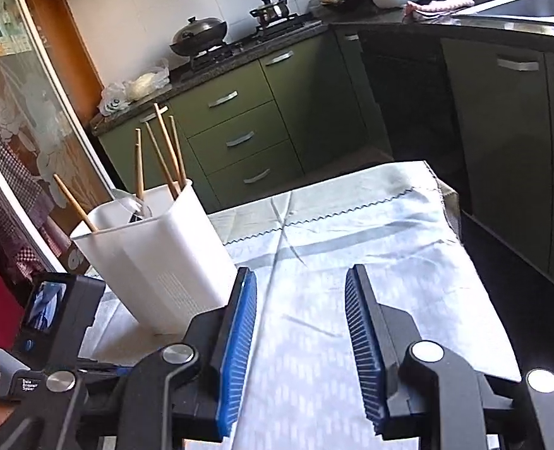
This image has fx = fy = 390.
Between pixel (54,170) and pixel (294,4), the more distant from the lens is pixel (294,4).
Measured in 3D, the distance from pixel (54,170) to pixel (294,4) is 165.9 centimeters.
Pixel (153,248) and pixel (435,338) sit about 25.7 centimeters from each other.
